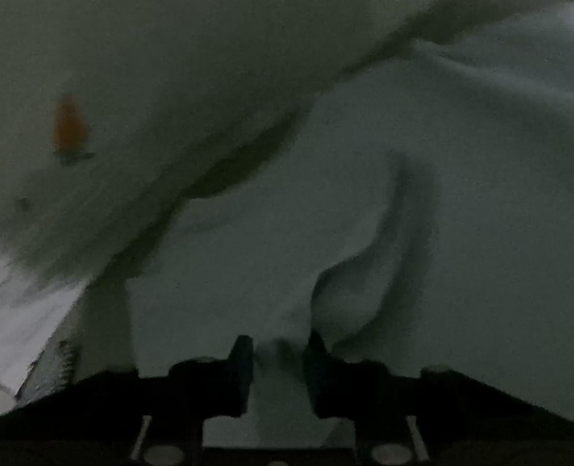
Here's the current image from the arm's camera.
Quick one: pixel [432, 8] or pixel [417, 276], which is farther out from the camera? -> Pixel [432, 8], I'd say.
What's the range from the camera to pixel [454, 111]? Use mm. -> It's about 183 millimeters away.
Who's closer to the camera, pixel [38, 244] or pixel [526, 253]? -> That's pixel [526, 253].
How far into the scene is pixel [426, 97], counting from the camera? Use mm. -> Estimated at 203 millimeters.
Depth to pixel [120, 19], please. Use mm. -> 202 millimeters, roughly.
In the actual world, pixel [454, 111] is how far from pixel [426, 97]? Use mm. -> About 26 millimeters, straight-line.
